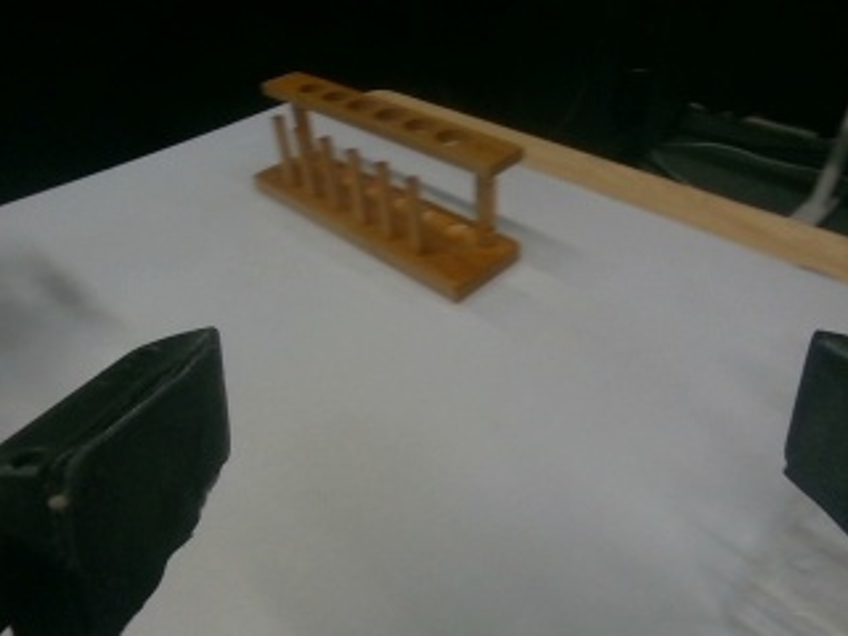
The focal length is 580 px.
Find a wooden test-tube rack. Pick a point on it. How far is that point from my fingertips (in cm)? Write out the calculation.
Where the fingertips would meet: pixel (492, 361), depth: about 11.2 cm
Wooden test-tube rack: pixel (449, 247), depth: about 40.3 cm
Ahead = object depth - fingertip depth = 40.3 - 11.2 = 29.1 cm
Right of the fingertips: about -0.7 cm
Down from the fingertips: about -5.8 cm
Distance = sqrt(ahead^2 + right^2 + down^2) = sqrt(29.1^2 + (-0.7)^2 + (-5.8)^2) = 29.7 cm
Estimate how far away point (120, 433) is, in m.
0.06
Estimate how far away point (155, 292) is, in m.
0.40
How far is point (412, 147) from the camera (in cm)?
38.1
